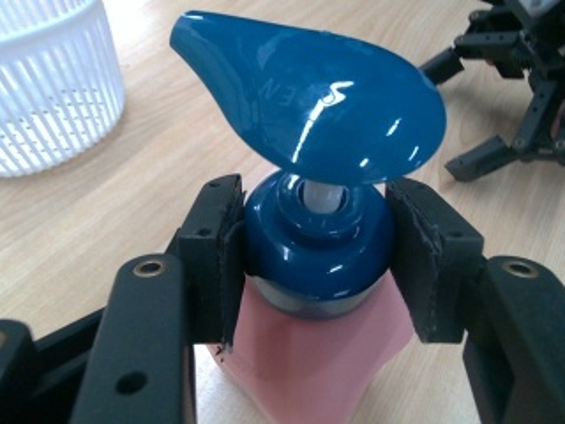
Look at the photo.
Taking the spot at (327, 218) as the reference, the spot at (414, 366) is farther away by 5 inches.
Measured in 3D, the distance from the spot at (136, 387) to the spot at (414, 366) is 7 inches.
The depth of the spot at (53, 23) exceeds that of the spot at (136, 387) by 6 inches.
